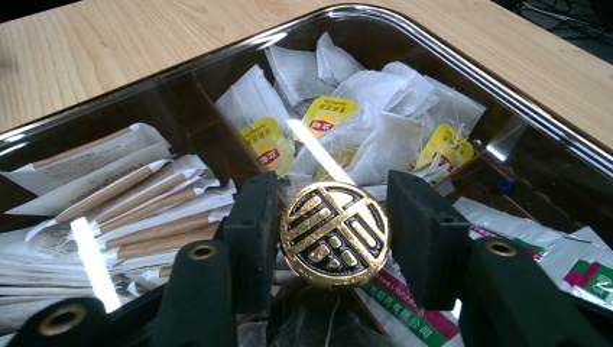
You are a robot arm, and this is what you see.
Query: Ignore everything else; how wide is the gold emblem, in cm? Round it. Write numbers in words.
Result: Three centimetres.
